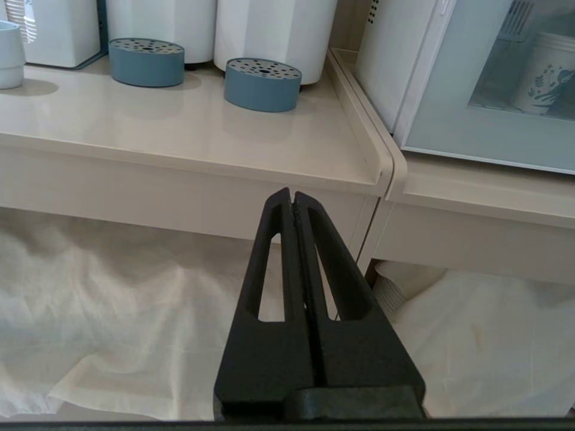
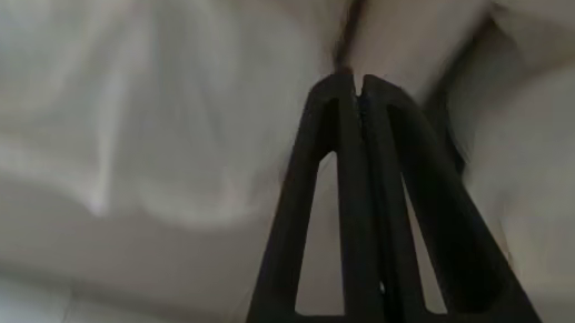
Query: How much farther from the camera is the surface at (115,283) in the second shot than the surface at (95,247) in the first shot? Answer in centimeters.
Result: 42.3 cm.
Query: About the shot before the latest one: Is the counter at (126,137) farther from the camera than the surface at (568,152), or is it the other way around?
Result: The surface at (568,152).
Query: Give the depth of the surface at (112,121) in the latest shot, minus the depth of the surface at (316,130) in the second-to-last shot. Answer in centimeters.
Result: 20.3 cm.
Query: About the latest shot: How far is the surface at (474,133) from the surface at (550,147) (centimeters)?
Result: Around 8.4 cm.
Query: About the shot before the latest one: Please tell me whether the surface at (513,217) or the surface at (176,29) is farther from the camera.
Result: The surface at (176,29).
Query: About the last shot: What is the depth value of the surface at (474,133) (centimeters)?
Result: Around 81.2 cm.
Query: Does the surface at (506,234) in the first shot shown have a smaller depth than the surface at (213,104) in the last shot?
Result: Yes.
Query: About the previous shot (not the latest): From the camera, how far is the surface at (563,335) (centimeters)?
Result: Around 72.9 cm.
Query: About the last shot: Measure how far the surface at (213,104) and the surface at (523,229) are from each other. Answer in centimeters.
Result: Around 39.0 cm.
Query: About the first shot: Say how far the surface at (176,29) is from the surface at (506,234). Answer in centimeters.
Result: Around 59.7 cm.
